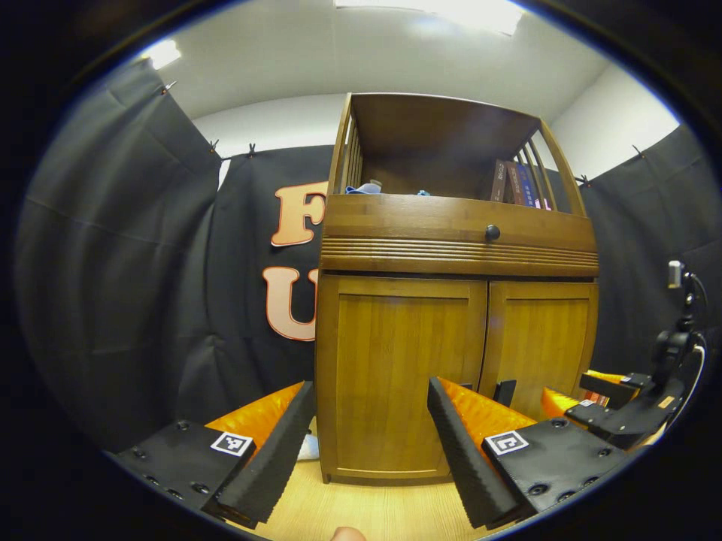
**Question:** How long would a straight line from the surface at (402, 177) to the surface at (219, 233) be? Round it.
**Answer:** 0.83 m

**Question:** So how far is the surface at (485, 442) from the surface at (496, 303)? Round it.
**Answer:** 0.35 m

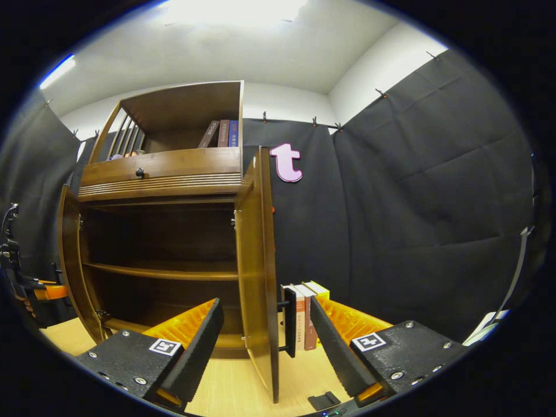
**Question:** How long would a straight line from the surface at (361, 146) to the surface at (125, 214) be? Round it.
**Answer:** 1.47 m

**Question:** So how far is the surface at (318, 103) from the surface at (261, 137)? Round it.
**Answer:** 1.73 m

